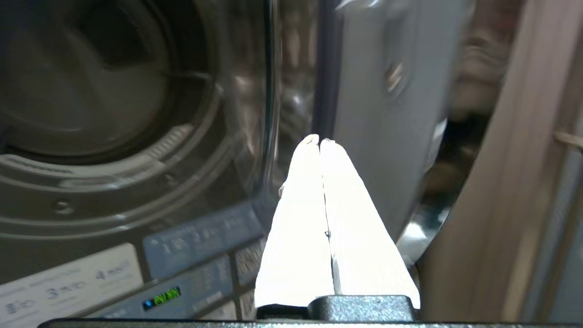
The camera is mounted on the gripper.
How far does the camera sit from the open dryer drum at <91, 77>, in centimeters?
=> Close to 45.0 centimeters.
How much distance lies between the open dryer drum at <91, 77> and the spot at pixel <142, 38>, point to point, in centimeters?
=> Straight line: 10.0 centimeters.
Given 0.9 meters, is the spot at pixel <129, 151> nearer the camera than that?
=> yes
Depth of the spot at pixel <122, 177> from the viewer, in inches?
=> Roughly 19.9 inches from the viewpoint.
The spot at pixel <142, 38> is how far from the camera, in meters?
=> Somewhere near 0.480 meters.
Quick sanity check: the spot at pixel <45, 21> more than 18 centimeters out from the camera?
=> yes
